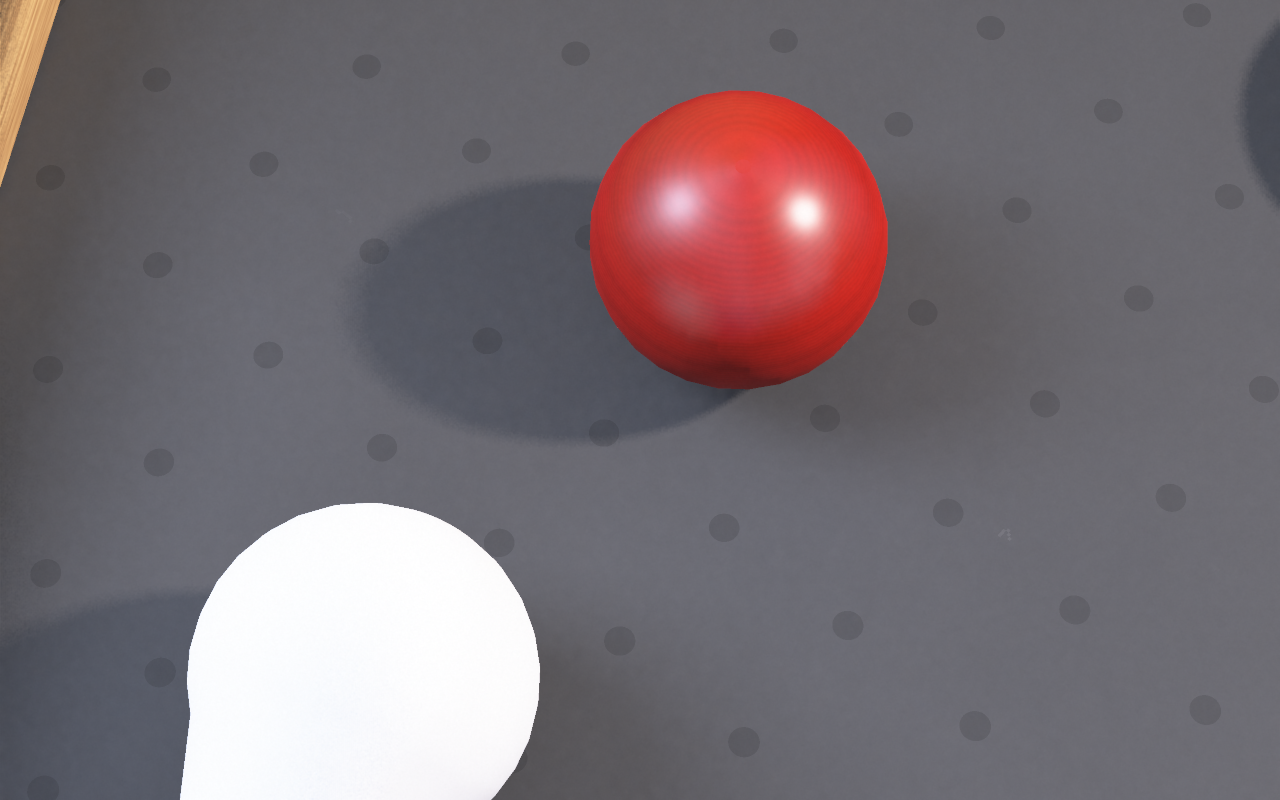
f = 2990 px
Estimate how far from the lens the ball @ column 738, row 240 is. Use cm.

40.8

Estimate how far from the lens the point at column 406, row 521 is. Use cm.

39.2

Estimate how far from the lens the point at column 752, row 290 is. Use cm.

41.0

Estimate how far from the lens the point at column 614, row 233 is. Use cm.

41.8

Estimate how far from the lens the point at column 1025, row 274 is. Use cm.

45.2

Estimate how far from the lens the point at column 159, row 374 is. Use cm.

44.4

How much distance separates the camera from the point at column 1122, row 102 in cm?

46.5

